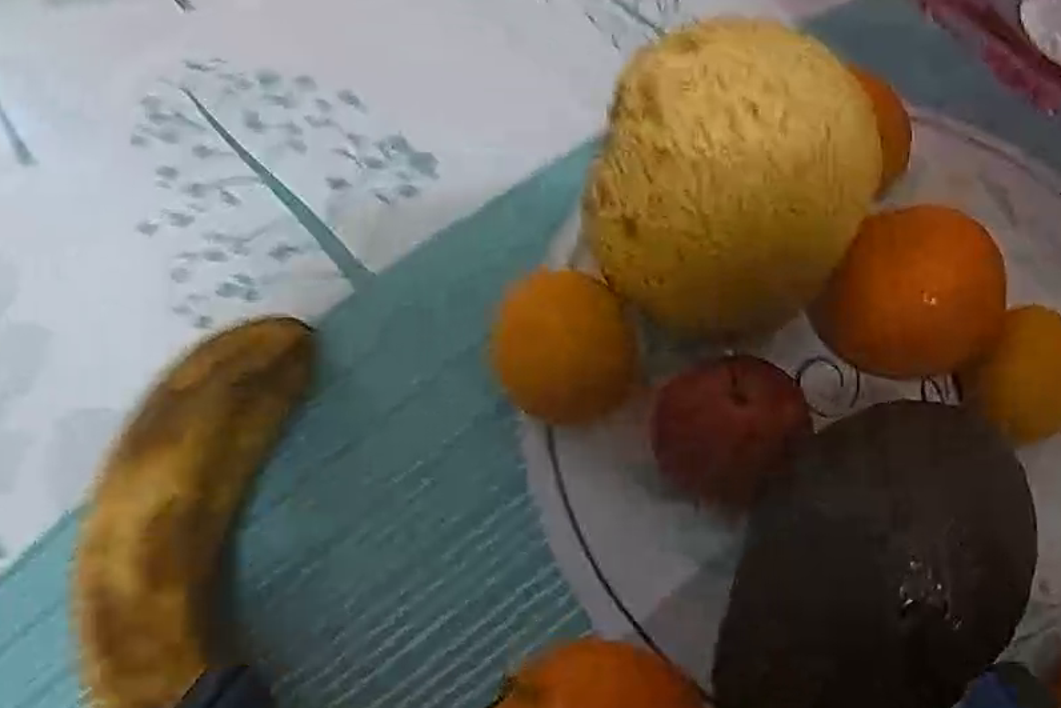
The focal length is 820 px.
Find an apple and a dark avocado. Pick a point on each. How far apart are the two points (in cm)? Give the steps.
Apple: pixel (727, 420), depth ~ 17.0 cm
Dark avocado: pixel (881, 583), depth ~ 13.9 cm
Offset across the image ~ 3.8 cm
Depth offset = 17.0 - 13.9 = 3.1 cm
Total distance = sqrt(offset across the image**2 + depth offset**2) = sqrt(3.8**2 + 3.1**2) = 4.9 cm
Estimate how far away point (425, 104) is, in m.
0.235
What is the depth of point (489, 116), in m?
0.233
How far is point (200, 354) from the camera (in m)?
0.173
